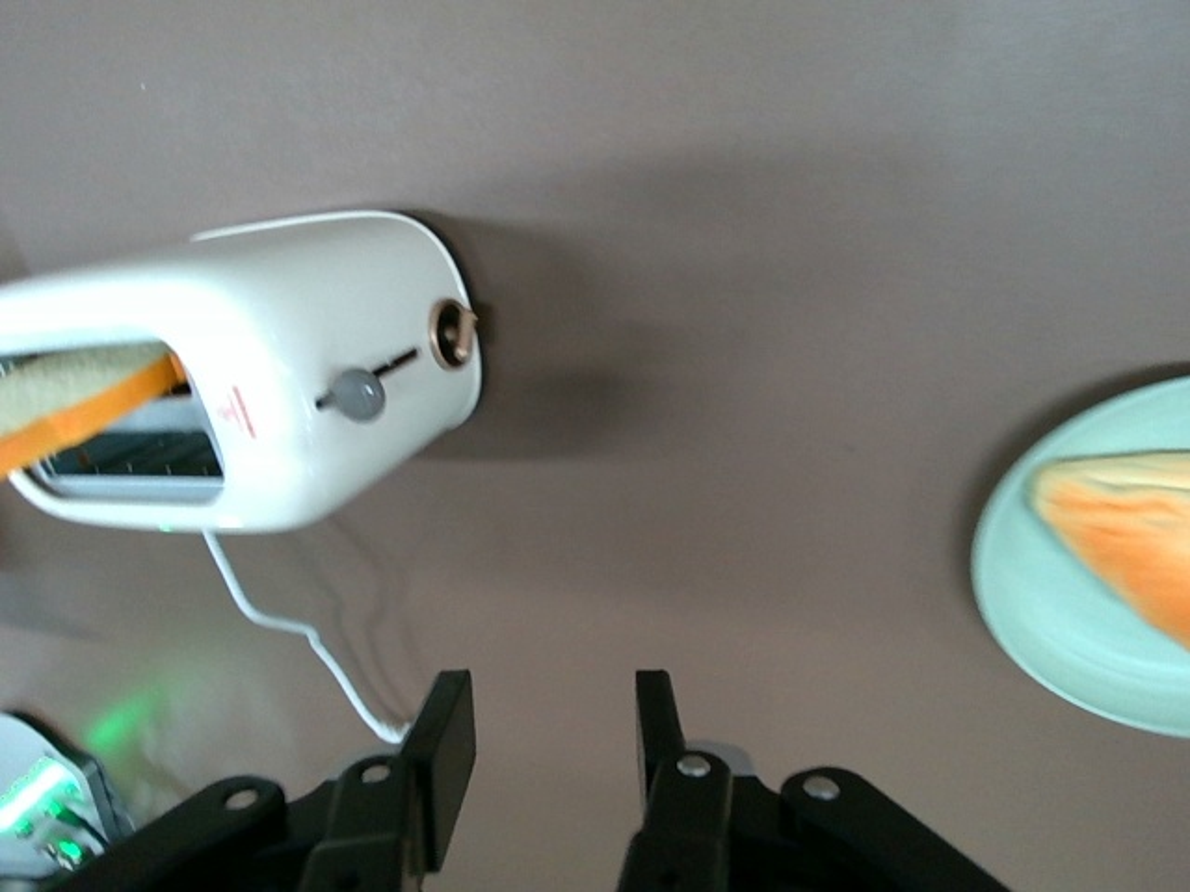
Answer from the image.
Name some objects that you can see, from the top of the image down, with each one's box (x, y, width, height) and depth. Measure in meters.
- white toaster: [0, 212, 482, 319], 0.304 m
- orange bread slice: [0, 344, 186, 132], 0.298 m
- light blue plate: [972, 377, 218, 359], 0.378 m
- orange bread slice: [1030, 452, 160, 197], 0.321 m
- electronic device with green light: [0, 714, 134, 174], 0.893 m

